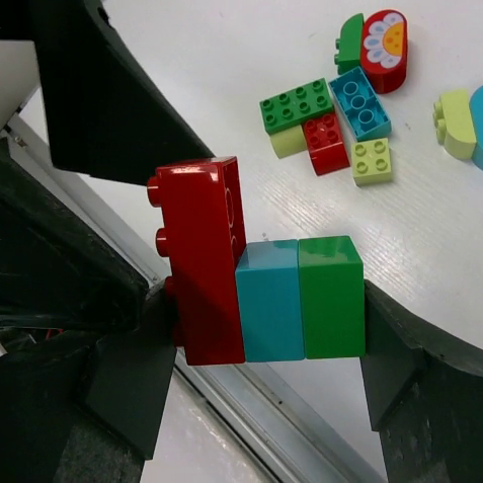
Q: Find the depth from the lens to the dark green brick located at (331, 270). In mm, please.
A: roughly 116 millimeters
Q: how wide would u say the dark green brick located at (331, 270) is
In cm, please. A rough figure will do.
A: roughly 2 centimeters
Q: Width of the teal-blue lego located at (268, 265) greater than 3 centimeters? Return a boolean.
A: false
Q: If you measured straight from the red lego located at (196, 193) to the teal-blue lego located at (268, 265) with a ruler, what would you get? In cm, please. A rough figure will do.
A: roughly 3 centimeters
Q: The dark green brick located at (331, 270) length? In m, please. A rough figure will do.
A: roughly 0.04 meters
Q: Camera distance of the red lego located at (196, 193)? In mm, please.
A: roughly 112 millimeters
